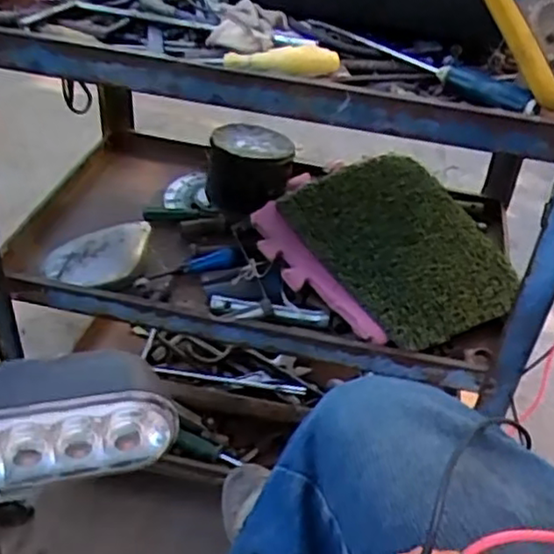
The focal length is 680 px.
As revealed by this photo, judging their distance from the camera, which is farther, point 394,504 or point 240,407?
point 240,407

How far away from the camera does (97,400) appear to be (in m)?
0.16

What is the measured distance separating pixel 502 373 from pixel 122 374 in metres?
0.64

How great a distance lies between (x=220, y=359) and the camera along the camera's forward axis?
1.09 metres

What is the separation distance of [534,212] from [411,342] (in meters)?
0.93

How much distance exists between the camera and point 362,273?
2.679ft

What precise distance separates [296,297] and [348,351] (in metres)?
0.11

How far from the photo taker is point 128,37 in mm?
673

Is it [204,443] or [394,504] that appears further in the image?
[204,443]

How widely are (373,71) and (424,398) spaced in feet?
1.21

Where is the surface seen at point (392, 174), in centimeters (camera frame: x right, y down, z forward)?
(15.6, -13.8, 91.8)

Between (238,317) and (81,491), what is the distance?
42.3 cm

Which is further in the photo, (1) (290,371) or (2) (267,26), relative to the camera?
(1) (290,371)

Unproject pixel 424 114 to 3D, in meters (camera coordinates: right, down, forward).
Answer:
(0.124, -0.137, 0.569)

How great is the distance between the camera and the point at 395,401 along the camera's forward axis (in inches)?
16.06

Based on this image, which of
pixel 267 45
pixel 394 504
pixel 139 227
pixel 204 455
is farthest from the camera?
pixel 204 455

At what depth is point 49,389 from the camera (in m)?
0.16

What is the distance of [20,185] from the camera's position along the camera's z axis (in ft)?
4.99

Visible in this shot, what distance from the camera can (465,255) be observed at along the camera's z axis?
84.5 centimetres

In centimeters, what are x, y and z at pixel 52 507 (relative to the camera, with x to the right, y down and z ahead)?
(-32.4, 33.3, 100.9)

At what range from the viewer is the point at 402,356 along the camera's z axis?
75.4 centimetres

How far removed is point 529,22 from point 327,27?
202 millimetres

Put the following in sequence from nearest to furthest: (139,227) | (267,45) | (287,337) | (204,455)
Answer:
(267,45) < (287,337) < (139,227) < (204,455)
